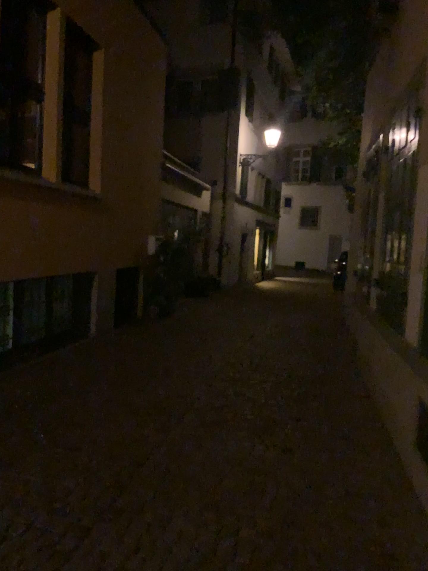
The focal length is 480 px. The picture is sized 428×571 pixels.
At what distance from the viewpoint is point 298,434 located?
396cm

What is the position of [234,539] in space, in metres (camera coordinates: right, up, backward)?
(0.11, -1.40, -2.57)

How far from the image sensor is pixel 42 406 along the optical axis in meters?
4.14

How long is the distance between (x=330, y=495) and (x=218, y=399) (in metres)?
1.89

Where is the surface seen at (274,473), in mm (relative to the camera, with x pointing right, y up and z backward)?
(420, -1332, -3297)

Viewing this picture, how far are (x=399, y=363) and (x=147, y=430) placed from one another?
2.13 metres

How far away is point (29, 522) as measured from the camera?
261cm

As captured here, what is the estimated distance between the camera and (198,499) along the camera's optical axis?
294 cm

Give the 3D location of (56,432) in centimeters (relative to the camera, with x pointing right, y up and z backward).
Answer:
(-121, -118, -369)

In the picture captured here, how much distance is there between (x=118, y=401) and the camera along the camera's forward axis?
4.47 m

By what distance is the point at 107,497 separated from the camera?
2922 millimetres

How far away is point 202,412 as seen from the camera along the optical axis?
438 centimetres

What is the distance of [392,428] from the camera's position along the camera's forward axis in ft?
12.1

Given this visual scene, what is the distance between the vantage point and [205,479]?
3.19m
